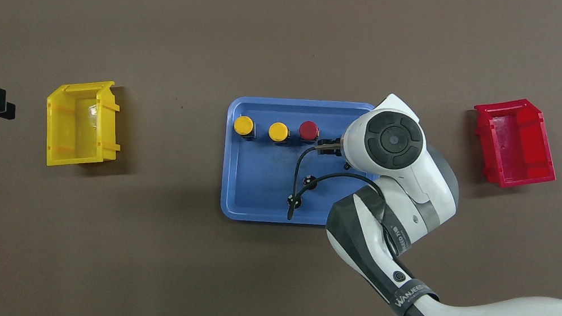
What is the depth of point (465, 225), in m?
0.84
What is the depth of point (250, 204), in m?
0.84
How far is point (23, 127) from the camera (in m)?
0.86
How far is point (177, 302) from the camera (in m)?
0.82
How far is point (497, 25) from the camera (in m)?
0.89
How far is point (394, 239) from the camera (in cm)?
47.6
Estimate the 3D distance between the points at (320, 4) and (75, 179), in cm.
67.0
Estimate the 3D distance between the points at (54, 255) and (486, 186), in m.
0.94
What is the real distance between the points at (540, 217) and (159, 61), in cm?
91.4
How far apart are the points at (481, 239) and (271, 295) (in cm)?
46.7
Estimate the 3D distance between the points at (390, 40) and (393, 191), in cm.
49.9
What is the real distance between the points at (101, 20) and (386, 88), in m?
0.67
